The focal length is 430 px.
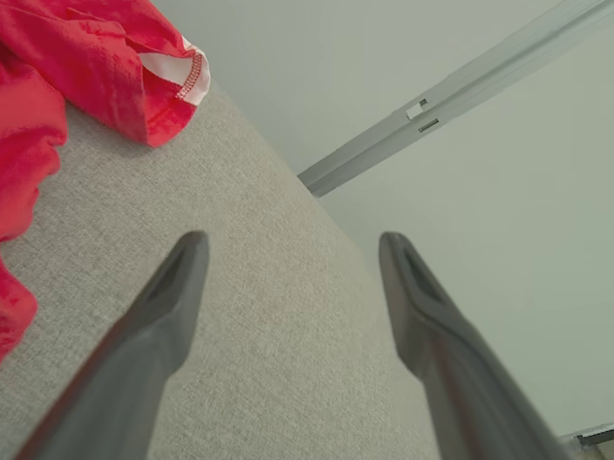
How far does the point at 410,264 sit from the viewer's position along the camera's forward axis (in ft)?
0.319

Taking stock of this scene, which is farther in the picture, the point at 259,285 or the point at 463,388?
the point at 259,285

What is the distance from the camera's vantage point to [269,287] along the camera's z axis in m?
0.279

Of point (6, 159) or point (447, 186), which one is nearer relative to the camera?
point (6, 159)

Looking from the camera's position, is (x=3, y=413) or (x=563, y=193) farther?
(x=563, y=193)

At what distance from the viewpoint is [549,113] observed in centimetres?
63.7

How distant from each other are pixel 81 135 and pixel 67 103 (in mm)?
19

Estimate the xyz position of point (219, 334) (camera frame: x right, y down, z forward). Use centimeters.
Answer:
(-4.6, 5.5, 22.2)

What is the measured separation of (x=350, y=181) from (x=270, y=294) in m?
0.480

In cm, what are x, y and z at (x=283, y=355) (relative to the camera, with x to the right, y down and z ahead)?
(-1.4, 7.5, 25.8)

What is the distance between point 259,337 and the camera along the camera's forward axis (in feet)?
0.810

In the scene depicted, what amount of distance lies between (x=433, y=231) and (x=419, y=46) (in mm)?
313

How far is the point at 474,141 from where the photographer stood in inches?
26.43

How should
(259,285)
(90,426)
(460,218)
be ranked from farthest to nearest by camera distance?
(460,218), (259,285), (90,426)

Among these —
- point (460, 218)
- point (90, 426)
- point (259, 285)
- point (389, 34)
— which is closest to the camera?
point (90, 426)

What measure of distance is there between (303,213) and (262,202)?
0.062m

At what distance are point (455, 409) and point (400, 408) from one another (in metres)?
0.308

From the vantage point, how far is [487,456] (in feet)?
0.208

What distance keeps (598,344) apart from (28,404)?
38.22 inches

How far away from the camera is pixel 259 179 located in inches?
13.28

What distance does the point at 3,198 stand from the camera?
0.436 feet

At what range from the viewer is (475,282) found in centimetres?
80.1

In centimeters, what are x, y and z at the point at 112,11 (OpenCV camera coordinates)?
(-9.7, -10.9, 20.4)
